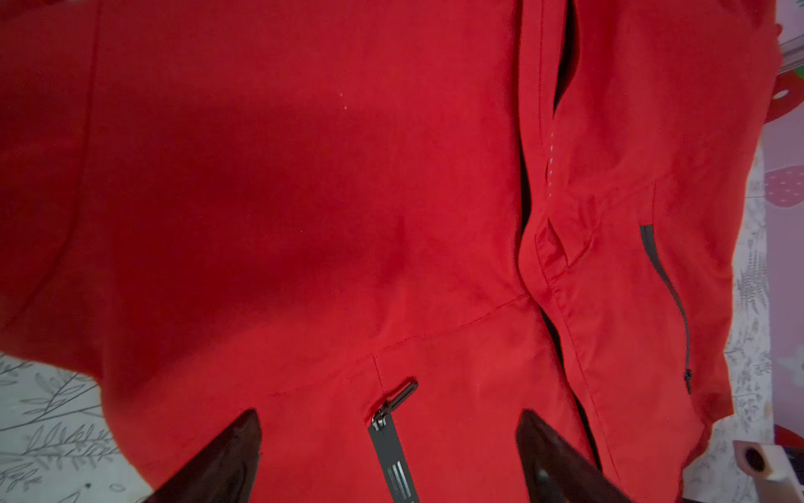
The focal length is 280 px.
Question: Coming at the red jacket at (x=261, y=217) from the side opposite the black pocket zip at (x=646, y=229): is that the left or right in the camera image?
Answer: left

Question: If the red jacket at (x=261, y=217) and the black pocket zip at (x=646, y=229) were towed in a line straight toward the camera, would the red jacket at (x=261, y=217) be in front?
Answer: yes

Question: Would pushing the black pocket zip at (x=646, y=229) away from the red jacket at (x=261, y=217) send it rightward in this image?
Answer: yes

